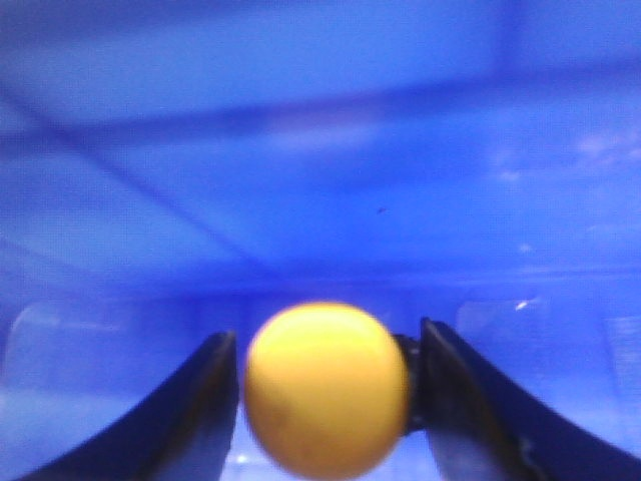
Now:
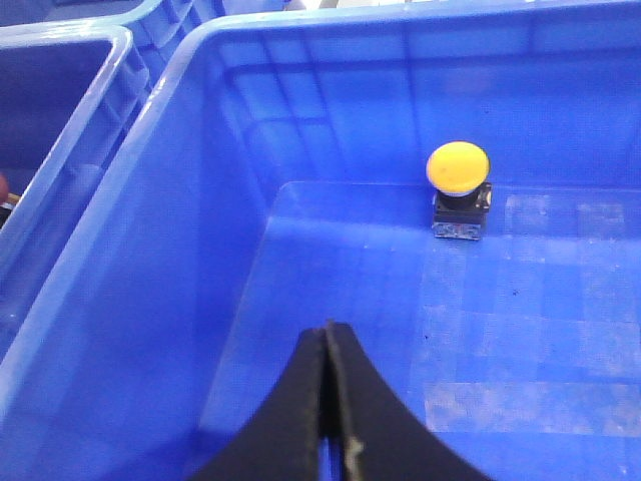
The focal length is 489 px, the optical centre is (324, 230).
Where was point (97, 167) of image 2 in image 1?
out of view
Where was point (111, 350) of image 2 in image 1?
out of view
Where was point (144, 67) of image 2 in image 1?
out of view
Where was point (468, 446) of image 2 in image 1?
out of view
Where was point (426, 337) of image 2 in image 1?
out of view
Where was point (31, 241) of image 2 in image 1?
out of view
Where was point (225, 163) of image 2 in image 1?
out of view
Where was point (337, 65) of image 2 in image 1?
out of view
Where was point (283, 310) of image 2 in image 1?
out of view
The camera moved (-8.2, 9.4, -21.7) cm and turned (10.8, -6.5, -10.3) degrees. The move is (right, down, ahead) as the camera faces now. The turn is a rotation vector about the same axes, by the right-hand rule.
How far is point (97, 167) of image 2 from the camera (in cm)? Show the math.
Match in image 1: out of view, so can't triangulate
Depth by eye: about 29.2 cm
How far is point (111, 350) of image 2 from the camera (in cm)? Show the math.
Match in image 1: out of view, so can't triangulate
Depth by eye: about 24.6 cm
